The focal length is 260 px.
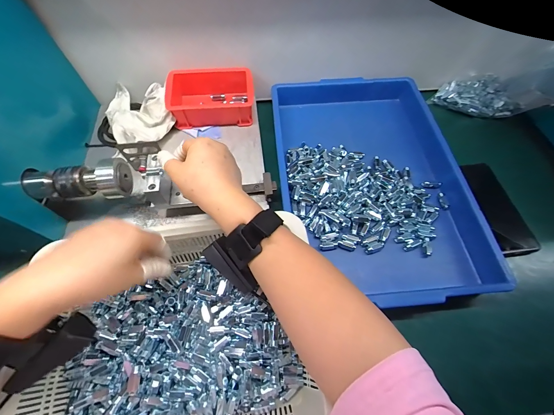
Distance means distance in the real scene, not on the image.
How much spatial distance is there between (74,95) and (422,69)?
0.674m

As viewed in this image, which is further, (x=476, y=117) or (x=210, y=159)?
(x=476, y=117)

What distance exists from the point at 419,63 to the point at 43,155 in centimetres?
73.6

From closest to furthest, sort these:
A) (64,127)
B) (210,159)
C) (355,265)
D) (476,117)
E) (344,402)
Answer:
(344,402) < (210,159) < (355,265) < (64,127) < (476,117)

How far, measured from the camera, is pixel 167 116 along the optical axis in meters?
0.453

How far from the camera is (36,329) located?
0.683 ft

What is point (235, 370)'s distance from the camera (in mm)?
301

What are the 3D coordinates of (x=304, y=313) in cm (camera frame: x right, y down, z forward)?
(2.4, 9.2, 22.6)

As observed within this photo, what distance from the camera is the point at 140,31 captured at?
17.26 inches

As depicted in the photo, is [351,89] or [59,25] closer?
[59,25]

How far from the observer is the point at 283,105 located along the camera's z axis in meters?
0.544

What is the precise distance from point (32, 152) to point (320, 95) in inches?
21.54

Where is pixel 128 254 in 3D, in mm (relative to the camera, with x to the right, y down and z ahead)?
(-140, 45, 247)

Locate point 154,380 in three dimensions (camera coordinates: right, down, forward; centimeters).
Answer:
(-13.6, 19.4, 29.0)

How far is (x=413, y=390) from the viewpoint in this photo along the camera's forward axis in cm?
20.2

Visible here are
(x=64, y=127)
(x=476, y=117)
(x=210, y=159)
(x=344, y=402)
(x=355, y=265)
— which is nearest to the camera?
(x=344, y=402)

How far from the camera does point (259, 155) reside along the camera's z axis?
45.6 centimetres

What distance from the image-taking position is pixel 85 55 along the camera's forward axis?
1.436ft

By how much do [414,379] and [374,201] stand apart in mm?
275

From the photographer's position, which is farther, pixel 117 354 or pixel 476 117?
pixel 476 117

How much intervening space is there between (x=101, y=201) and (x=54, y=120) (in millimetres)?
209

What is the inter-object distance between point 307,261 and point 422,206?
0.940 ft

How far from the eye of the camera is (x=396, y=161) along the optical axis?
19.11 inches
